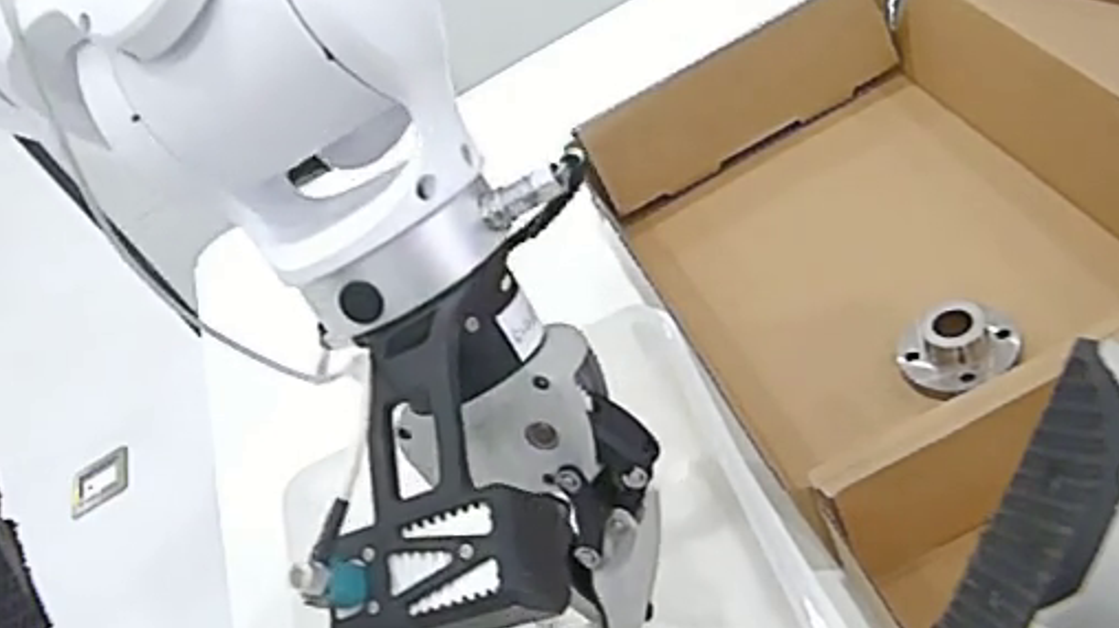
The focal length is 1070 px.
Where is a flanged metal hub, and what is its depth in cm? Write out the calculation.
Location: (950, 344)
Edges: (905, 376), (1007, 320)
Span in pixels = sqrt((1007 - 905)^2 + (376 - 320)^2) = 116 px
True span ≈ 5.4 cm
Distance from the camera = focal length * true span / span in pixels = 1070 * 5.4 / 116 = 49.8 cm
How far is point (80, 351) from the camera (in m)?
2.161
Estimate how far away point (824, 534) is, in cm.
43.3
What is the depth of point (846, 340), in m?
0.541
